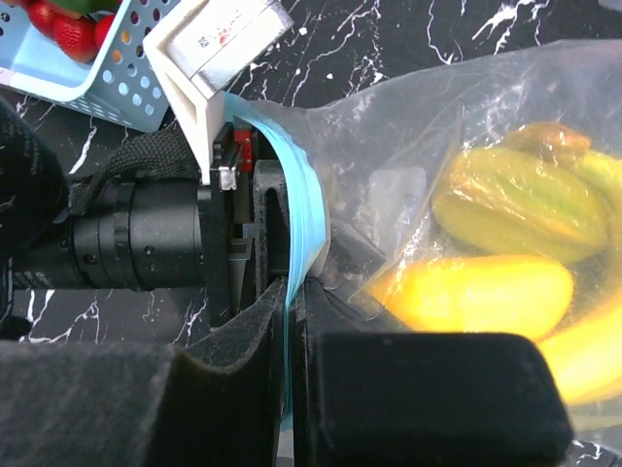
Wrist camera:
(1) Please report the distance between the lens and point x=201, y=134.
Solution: The camera is 14.2 centimeters from point x=201, y=134.
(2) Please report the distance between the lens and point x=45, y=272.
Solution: The camera is 16.8 centimeters from point x=45, y=272.
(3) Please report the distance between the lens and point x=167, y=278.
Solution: The camera is 17.6 centimeters from point x=167, y=278.
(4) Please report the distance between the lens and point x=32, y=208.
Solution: The camera is 13.5 centimeters from point x=32, y=208.
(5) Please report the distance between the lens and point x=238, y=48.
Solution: The camera is 13.2 centimeters from point x=238, y=48.
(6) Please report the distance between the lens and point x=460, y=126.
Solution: The camera is 27.5 centimeters from point x=460, y=126.
